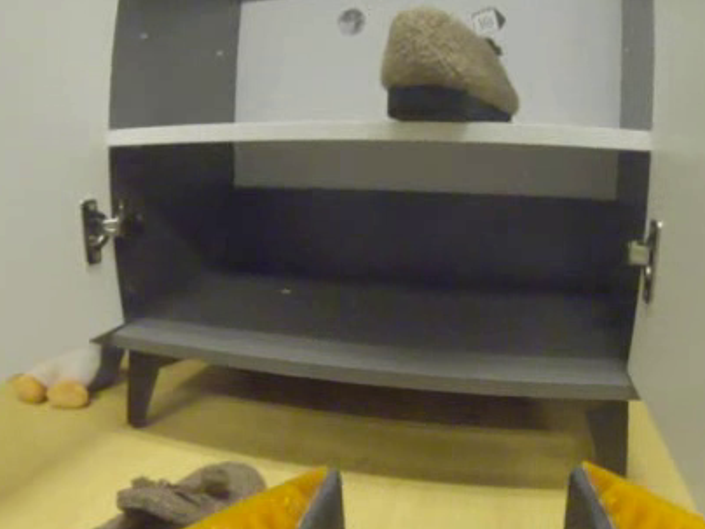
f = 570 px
[INFO] viewer distance to the point at column 442, row 6: 24 in.
[INFO] depth at the point at column 547, row 306: 21 in.
[INFO] the point at column 281, row 365 to the point at column 37, row 461 straight line: 11 in.
[INFO] camera-to-point at column 356, row 292 distance: 24 in.
[INFO] estimated 3D distance, the point at column 283, row 336 to the point at column 559, row 68: 18 in.
[INFO] closer one (the point at column 559, row 68, the point at column 37, row 461): The point at column 37, row 461.
[INFO] the point at column 283, row 336 depth from viewpoint: 19 in.
[INFO] the point at column 281, row 365 z-depth: 17 in.
